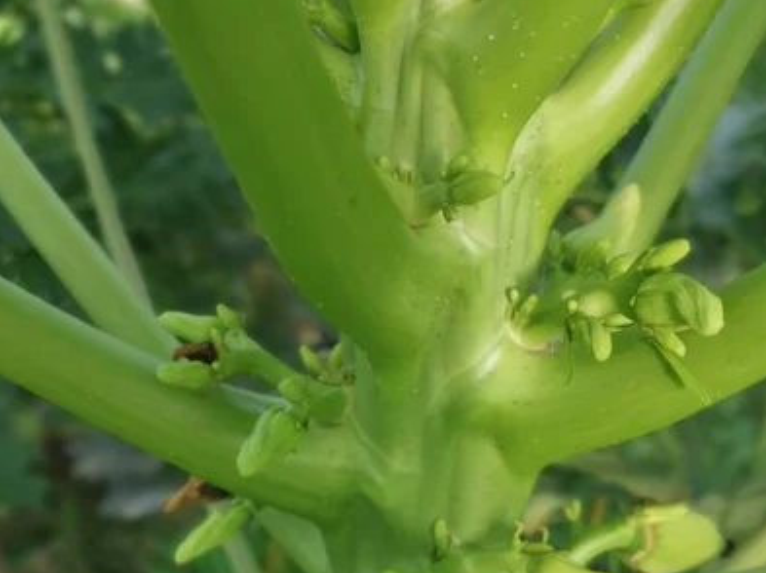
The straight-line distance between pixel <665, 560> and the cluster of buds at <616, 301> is 11.6 centimeters.
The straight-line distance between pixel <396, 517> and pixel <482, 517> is 2.7 centimeters.
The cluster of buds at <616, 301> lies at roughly 60.0 centimeters from the camera.
